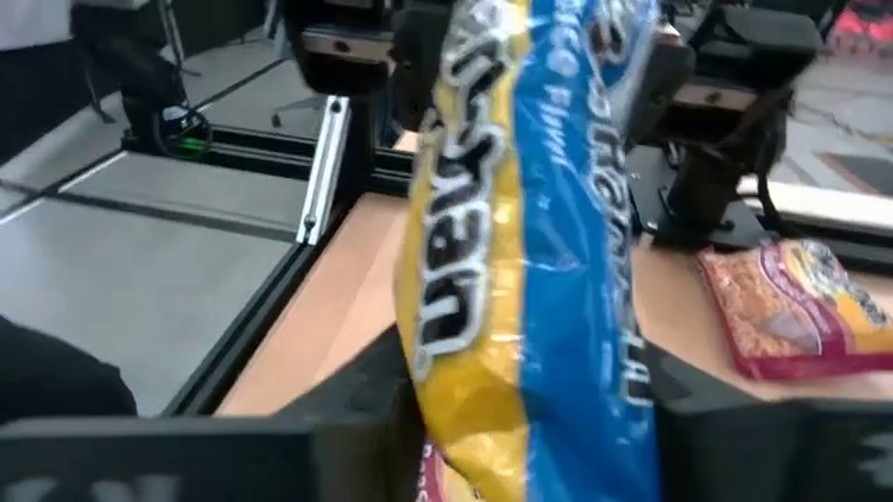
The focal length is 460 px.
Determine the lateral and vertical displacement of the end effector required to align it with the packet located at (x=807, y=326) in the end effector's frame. The gripper should go 246 mm to the right and 109 mm down.
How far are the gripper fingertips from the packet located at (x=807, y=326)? 327 mm, roughly.
